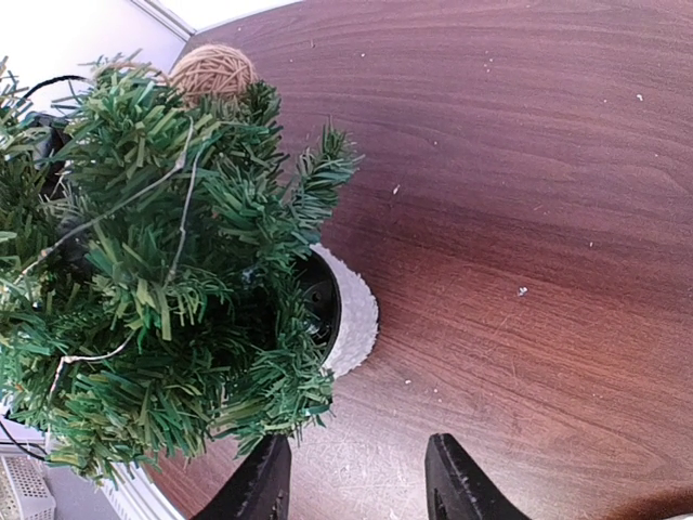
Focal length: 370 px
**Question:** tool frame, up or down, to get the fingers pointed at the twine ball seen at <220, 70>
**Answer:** up

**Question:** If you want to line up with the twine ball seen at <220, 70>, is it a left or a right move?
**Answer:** left

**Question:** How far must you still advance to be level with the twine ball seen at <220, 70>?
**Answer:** 12.6 cm

